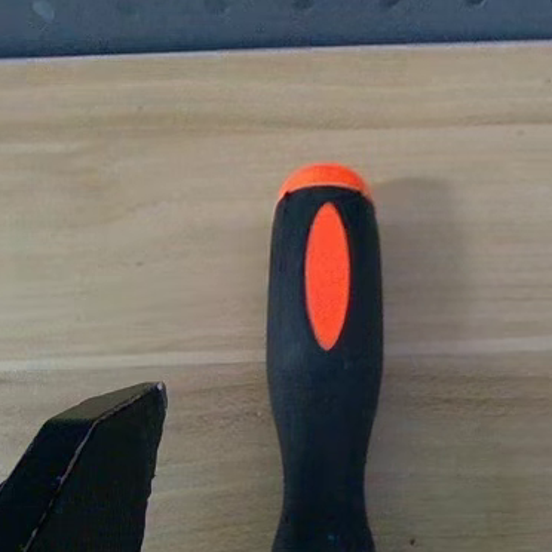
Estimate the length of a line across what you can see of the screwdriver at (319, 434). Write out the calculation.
True span ≈ 1.8 cm
Endpoints: (278, 434), (370, 434)
Span in the image = 370 − 278 = 92 px
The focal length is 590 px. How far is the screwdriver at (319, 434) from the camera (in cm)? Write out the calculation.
Distance from the camera = focal length × true span ÷ span in the image = 590 × 1.8 ÷ 92 = 11.5 cm
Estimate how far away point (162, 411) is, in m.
0.11
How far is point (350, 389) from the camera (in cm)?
11.6
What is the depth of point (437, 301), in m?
0.14
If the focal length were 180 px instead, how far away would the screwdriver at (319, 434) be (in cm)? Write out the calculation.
Distance from the camera = focal length × true span ÷ span in the image = 180 × 1.8 ÷ 92 = 3.5 cm
